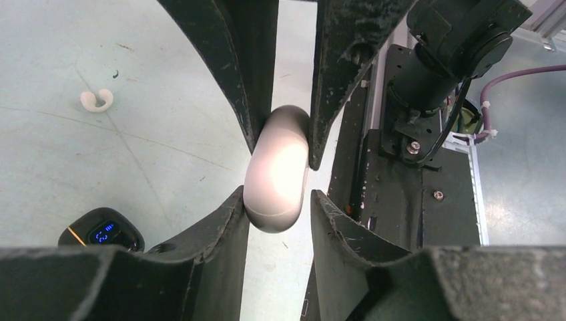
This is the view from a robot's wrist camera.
What's the camera depth reading for the point at <373, 169>?
[1] 161 mm
[2] 296 mm
[3] 547 mm
[4] 87 mm

2

Between the point at <352, 101> and the point at <199, 130>, which is nearer the lens?
[1] the point at <199, 130>
[2] the point at <352, 101>

1

Which is nearer to the camera, would you say: the point at <532, 209> or the point at <336, 241>?
[1] the point at <336, 241>
[2] the point at <532, 209>

1

I want to know how far the point at <19, 28> is from the point at <22, 47>.
[1] 57 mm
[2] 171 mm
[3] 99 mm
[4] 33 mm

4

Could you estimate how far the point at <19, 28> is from the camera?
[1] 628 mm
[2] 447 mm
[3] 318 mm

3

Find the distance between the point at <22, 47> and the camera.
[1] 305 mm
[2] 450 mm

1

